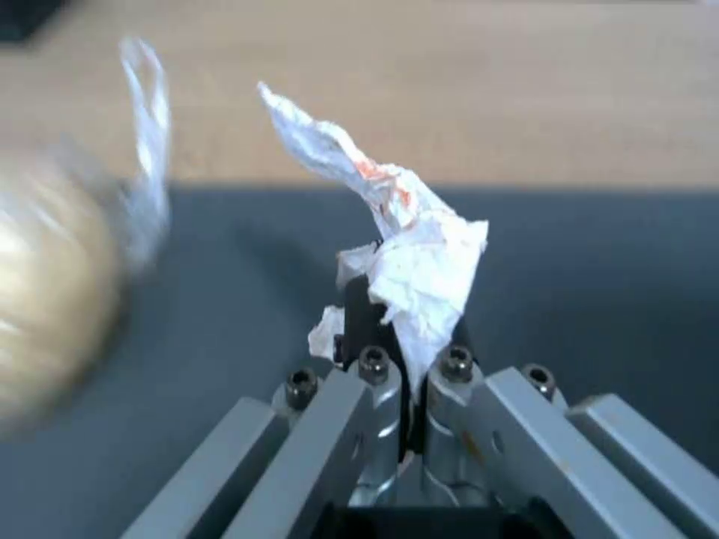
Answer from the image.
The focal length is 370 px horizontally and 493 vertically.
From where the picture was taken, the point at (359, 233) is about 188 mm away.
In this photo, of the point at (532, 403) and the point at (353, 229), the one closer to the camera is the point at (532, 403).
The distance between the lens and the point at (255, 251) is 181 mm.
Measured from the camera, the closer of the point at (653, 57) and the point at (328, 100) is the point at (328, 100).
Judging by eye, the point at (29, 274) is 124 mm from the camera.
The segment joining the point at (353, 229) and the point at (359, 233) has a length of 4 mm.
